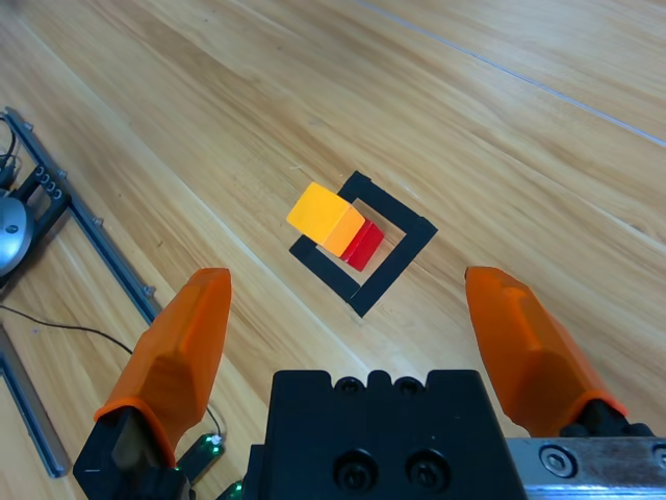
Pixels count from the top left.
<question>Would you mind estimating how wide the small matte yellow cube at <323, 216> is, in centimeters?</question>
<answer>It's about 3.8 cm across.</answer>
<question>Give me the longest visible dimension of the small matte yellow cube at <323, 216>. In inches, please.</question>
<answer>Somewhere around 2.1 in.</answer>
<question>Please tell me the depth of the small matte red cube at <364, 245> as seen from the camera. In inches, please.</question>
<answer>It's 13.7 in away.</answer>
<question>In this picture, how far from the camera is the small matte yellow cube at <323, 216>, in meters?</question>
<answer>It's about 0.309 m away.</answer>
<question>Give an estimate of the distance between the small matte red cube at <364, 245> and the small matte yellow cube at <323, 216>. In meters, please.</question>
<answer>Close to 0.055 m.</answer>
